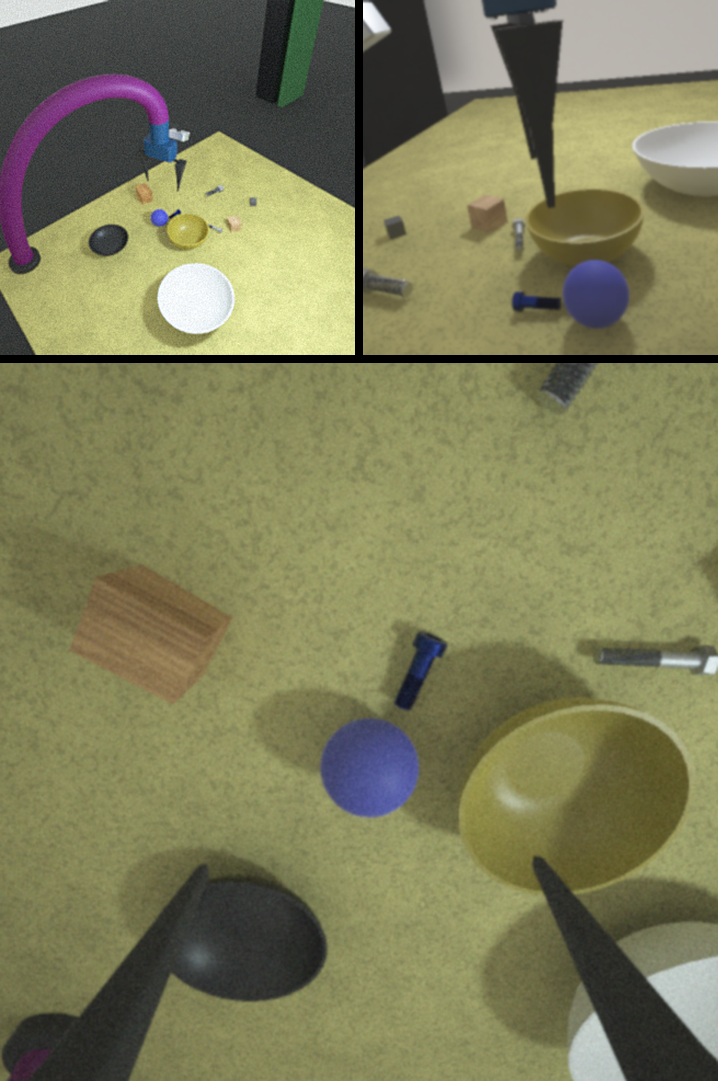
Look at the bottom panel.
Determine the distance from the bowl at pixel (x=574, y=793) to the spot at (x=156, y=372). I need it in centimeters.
33 cm.
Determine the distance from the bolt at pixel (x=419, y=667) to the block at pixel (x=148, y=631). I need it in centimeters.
14 cm.
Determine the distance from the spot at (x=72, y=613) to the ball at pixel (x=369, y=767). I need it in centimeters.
19 cm.
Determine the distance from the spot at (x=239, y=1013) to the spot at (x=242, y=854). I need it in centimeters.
19 cm.
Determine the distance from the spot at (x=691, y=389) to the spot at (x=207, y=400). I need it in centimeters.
22 cm.
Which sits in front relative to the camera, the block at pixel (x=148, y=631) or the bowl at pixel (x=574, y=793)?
The block.
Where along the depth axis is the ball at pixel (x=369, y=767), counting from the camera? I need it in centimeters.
23 cm.
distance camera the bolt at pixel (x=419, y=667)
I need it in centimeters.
25 cm.
